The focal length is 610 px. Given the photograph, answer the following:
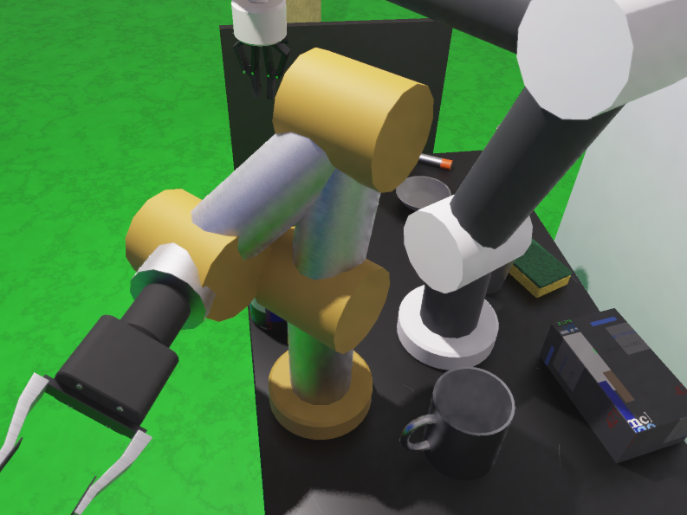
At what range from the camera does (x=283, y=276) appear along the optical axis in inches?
23.76

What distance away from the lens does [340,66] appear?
513 millimetres

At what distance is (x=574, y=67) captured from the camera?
460 mm

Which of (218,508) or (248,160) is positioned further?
(218,508)

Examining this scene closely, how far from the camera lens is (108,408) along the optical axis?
46.5 centimetres

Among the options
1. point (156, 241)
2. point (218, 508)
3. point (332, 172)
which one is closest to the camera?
point (332, 172)

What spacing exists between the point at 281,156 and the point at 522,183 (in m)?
0.23

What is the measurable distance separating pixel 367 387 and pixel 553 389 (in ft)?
0.81

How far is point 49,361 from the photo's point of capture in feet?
5.48

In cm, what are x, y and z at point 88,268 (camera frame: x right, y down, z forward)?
(-81.5, 3.6, 194.3)

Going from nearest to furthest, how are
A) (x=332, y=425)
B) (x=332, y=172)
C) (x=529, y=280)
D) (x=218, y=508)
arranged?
(x=332, y=172) < (x=332, y=425) < (x=529, y=280) < (x=218, y=508)

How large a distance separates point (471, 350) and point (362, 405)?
6.60 inches

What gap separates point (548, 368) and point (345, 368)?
29.9cm

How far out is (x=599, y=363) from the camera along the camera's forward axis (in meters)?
0.74

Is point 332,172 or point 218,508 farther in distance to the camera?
point 218,508

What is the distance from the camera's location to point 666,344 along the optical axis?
108.0 cm

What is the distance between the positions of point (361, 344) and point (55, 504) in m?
0.97

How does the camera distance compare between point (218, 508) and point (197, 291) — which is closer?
point (197, 291)

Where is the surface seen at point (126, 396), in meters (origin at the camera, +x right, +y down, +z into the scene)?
(-0.165, 0.106, 0.462)

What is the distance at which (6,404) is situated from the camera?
1565mm

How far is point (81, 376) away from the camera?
1.488 ft

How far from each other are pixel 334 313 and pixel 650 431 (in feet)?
1.29

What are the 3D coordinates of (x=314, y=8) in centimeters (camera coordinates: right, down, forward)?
(-12.3, -107.1, 261.1)
